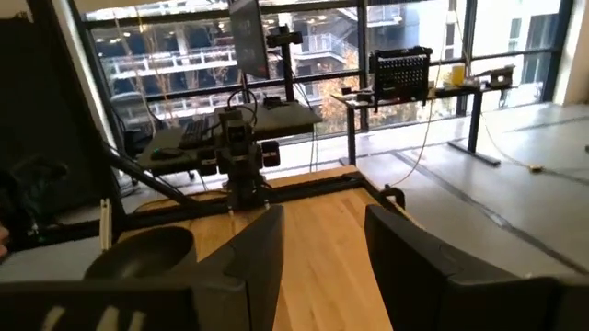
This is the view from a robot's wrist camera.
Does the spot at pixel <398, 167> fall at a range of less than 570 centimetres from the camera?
yes
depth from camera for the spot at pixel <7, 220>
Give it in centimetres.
approx. 76.0 centimetres
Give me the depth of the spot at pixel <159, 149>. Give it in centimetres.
approx. 128.2 centimetres
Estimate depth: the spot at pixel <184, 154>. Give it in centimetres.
approx. 127.0 centimetres
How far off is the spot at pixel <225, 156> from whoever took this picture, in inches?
approx. 27.2 inches
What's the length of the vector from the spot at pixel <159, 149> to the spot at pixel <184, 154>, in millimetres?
approx. 115 millimetres
